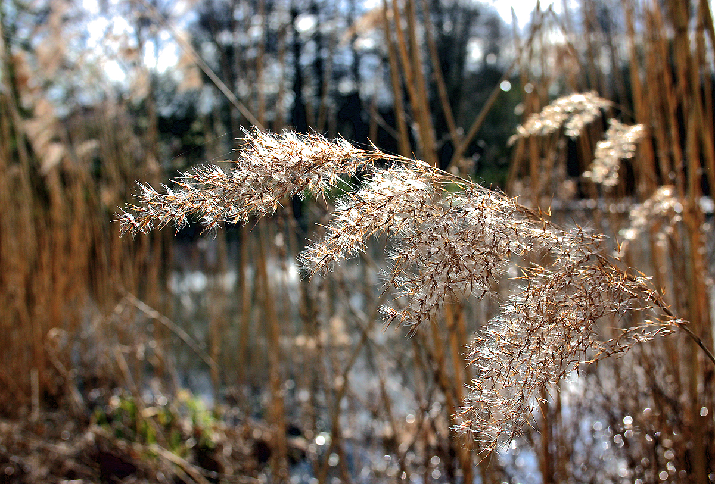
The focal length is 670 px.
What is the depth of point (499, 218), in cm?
29.9
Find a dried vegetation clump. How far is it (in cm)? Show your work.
Location: (438, 259)
Edges: (142, 186), (665, 332)
Size in the image = sqrt((665 - 142)**2 + (332 - 186)**2) = 543 px
Physical size ~ 24.0 cm
Distance = focal length * physical size / size in the image = 670 * 24.0 / 543 = 29.6 cm
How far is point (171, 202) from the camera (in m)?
0.288
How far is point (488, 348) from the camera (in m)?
0.305
